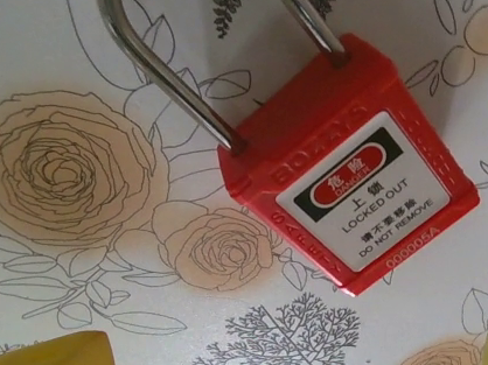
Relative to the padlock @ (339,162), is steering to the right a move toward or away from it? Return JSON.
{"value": "toward"}
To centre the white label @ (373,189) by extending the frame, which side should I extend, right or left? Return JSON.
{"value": "right"}
